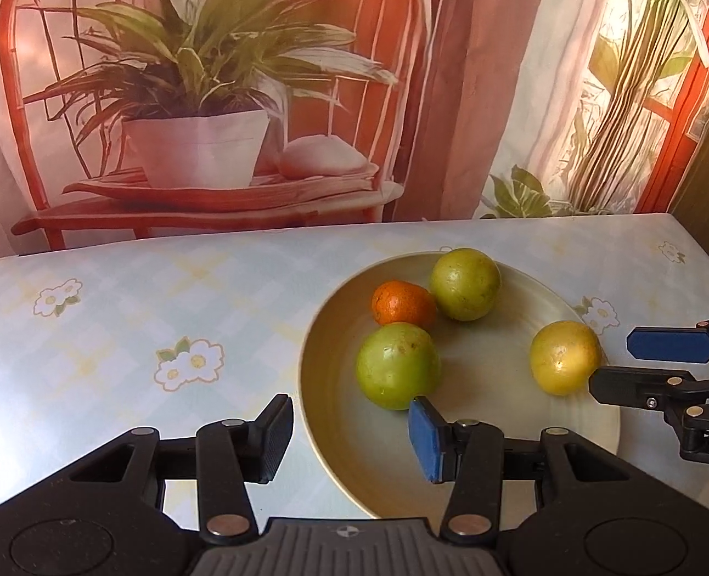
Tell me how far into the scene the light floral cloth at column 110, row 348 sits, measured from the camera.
Roughly 23.5 centimetres.
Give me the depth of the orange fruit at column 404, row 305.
Roughly 23.6 centimetres.
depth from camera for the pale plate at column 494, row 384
Roughly 23.8 centimetres.
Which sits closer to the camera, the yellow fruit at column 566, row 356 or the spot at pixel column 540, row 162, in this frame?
The yellow fruit at column 566, row 356.
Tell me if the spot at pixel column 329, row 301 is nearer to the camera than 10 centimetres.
No.
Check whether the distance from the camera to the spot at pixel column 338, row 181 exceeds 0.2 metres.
Yes.
